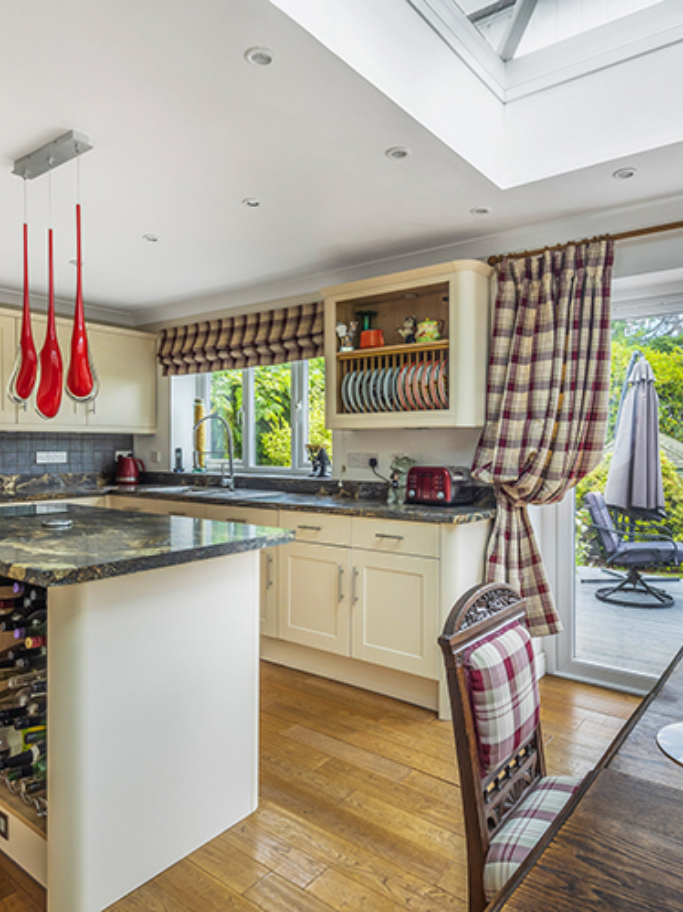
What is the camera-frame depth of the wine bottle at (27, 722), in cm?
183.5
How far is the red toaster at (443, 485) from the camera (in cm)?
325.8
